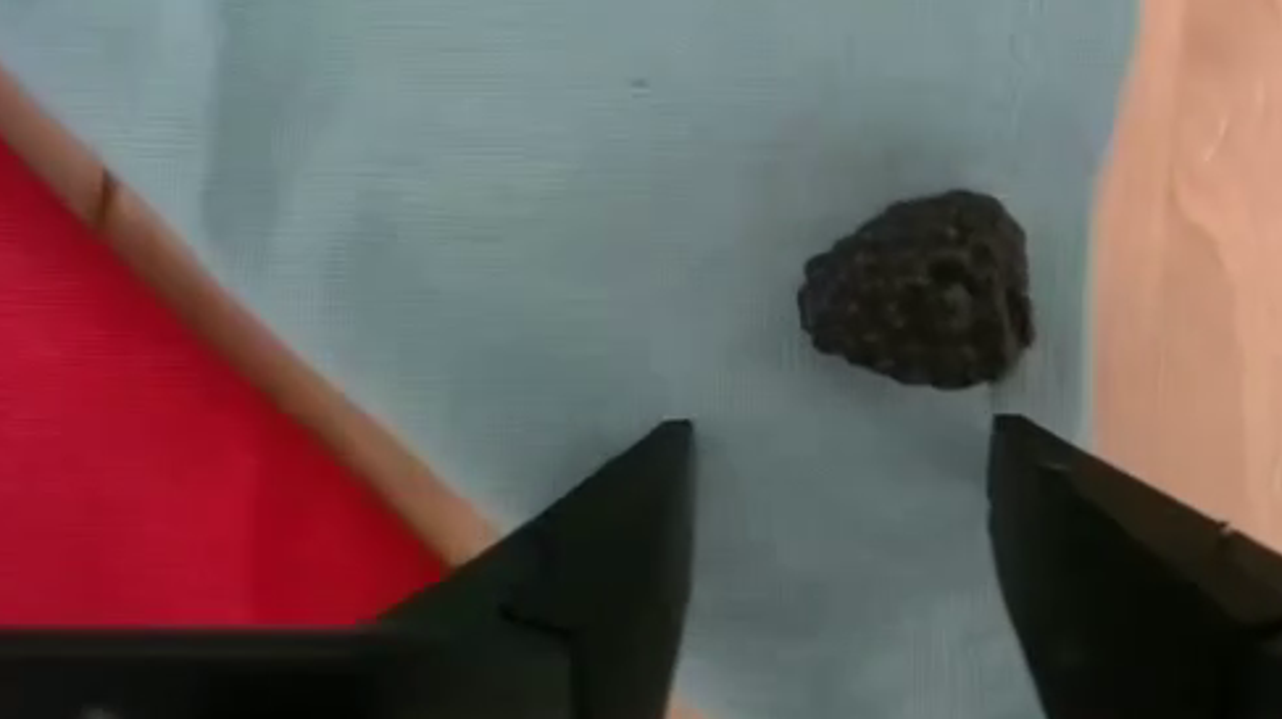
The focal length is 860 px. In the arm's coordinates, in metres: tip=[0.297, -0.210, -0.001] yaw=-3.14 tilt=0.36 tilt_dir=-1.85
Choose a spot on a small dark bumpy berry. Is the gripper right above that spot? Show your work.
Small dark bumpy berry: at (927, 291)
Going straight down, the gripper lands at: (821, 456)
Offset right in the image ≈ 0.008 m
Offset up in the image ≈ 0.021 m
Image right, in the arm's axes = (cos(yaw), sin(yaw)) = (cos(-3.14), sin(-3.14)) = (-1.000, -0.002)
Image up, in the arm's axes = (-sin(yaw), cos(yaw)) = (0.002, -1.000)
Move = offset right · image right + offset up · image up = 0.008 · (-1.000, -0.002) + 0.021 · (0.002, -1.000) = (-0.008, -0.021) m
New position = tip + move = (0.297, -0.210) + (-0.008, -0.021) = (0.289, -0.231) m
Distance to move = √((-0.008)² + (-0.021)²) = 0.022 m
Lined up (within 0.02 m)? 0.022 ≥ 0.02, so no
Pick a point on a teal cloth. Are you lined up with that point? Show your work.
Teal cloth: at (551, 138)
Going straight down, the gripper lands at: (821, 456)
Offset right in the image ≈ -0.033 m
Offset up in the image ≈ 0.039 m
Image right, in the arm's axes = (cos(yaw), sin(yaw)) = (cos(-3.14), sin(-3.14)) = (-1.000, -0.002)
Image up, in the arm's axes = (-sin(yaw), cos(yaw)) = (0.002, -1.000)
Move = offset right · image right + offset up · image up = -0.033 · (-1.000, -0.002) + 0.039 · (0.002, -1.000) = (0.033, -0.039) m
New position = tip + move = (0.297, -0.210) + (0.033, -0.039) = (0.330, -0.249) m
Distance to move = √(0.033² + (-0.039)²) = 0.051 m
Lined up (within 0.02 m)? 0.051 ≥ 0.02, so no
